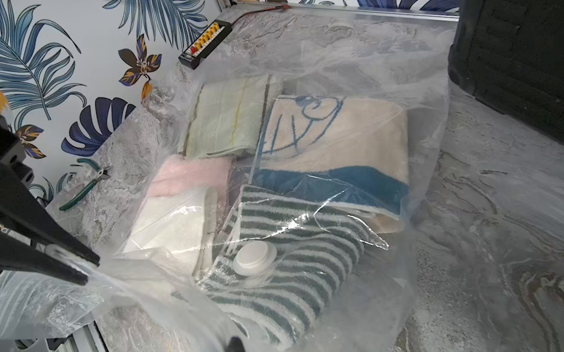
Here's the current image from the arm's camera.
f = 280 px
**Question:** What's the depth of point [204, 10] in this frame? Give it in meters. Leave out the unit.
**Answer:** 0.812

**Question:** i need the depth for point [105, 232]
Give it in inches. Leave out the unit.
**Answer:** 19.0

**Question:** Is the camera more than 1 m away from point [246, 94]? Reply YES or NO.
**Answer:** NO

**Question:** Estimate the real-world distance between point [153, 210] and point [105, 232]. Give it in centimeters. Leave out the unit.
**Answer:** 15.3

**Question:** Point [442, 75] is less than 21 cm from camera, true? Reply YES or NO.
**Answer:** NO

